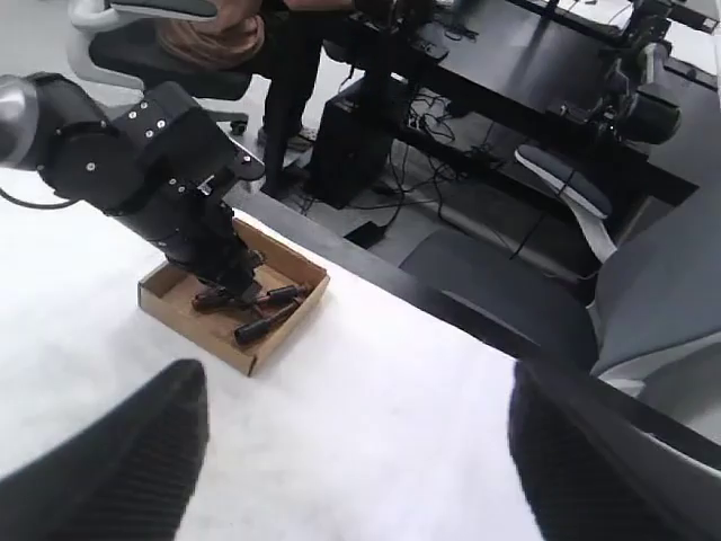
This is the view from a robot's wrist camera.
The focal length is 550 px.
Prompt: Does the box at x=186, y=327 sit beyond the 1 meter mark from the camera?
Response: No.

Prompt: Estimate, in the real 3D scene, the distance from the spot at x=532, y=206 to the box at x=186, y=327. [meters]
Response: Close to 1.918 meters.

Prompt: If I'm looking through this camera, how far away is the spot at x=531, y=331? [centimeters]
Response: I'd say 119.1 centimeters.

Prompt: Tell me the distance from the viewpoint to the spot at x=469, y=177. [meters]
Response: That's 2.341 meters.

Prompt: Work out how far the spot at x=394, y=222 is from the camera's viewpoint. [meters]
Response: Depth: 2.007 meters.

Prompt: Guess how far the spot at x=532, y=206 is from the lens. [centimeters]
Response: I'd say 226.7 centimeters.

